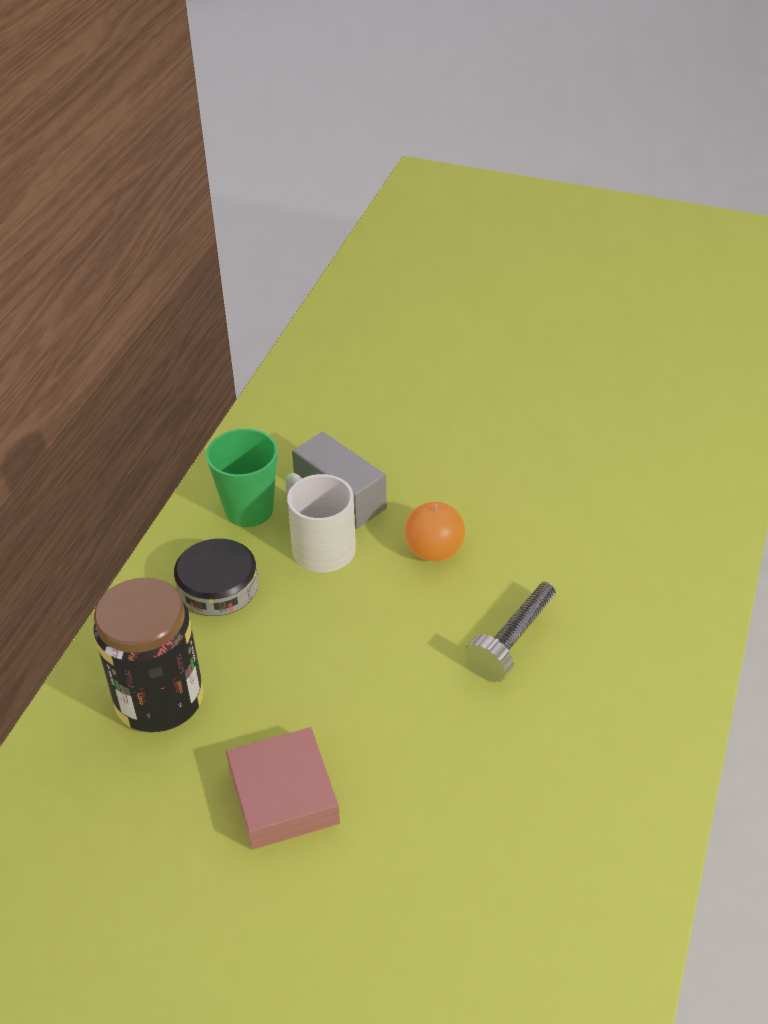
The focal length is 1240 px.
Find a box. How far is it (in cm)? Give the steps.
Position in the image: (282, 788)
Edge pixels: (269, 738), (297, 836)
Size in the image = sqrt((297 - 269)^2 + (836 - 738)^2) = 102 px
True size: about 9.3 cm
Depth = focal length * true size / size in the image = 1240 * 9.3 / 102 = 113.1 cm
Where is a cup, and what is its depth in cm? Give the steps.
Position in the image: (244, 490)
Edge pixels: (242, 428), (242, 526)
Size in the image = 526 - 428 = 98 px
True size: about 10.7 cm
Depth = focal length * true size / size in the image = 1240 * 10.7 / 98 = 135.4 cm
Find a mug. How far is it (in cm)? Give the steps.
Position in the image: (321, 535)
Edge pixels: (318, 474), (323, 571)
Size in the image = sqrt((323 - 318)^2 + (571 - 474)^2) = 97 px
True size: about 10.3 cm
Depth = focal length * true size / size in the image = 1240 * 10.3 / 97 = 131.7 cm
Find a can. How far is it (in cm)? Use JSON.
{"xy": [216, 577], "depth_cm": 126.6}
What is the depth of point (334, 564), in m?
1.31
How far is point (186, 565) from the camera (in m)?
1.28
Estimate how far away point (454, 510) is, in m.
1.31
